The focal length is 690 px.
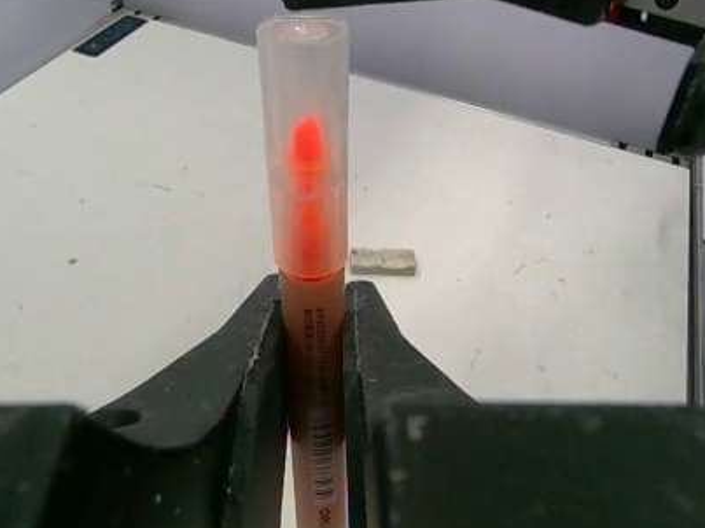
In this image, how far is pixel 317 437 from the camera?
0.127 meters

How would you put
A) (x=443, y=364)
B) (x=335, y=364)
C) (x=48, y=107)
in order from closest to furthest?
1. (x=335, y=364)
2. (x=443, y=364)
3. (x=48, y=107)

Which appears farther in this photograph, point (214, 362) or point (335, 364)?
point (335, 364)

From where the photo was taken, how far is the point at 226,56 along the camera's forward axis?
79.8cm

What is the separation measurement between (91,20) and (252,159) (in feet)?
1.204

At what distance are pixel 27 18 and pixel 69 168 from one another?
0.811ft

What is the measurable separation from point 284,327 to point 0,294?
1.565 feet

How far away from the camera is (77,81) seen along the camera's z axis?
2.401ft

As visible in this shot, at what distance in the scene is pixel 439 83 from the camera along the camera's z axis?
2.715ft

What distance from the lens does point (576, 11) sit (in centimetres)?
17.9

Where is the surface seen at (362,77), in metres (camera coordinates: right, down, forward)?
(0.012, -0.218, 0.792)

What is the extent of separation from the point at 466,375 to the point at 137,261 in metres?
0.276

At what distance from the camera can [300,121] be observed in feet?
0.305

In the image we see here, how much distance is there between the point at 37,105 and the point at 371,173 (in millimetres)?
353

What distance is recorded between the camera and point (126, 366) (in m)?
0.489

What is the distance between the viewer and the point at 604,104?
2.539ft

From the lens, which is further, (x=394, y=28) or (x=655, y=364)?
(x=394, y=28)

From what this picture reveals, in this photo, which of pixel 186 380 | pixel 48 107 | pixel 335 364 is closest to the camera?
pixel 186 380

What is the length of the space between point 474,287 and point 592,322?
0.097m

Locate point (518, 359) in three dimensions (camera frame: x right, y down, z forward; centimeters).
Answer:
(12.6, 7.2, 52.7)

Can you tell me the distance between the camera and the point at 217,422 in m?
0.074

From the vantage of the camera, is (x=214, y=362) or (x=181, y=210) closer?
(x=214, y=362)

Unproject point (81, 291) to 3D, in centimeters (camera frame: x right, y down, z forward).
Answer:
(-21.0, 2.1, 53.1)
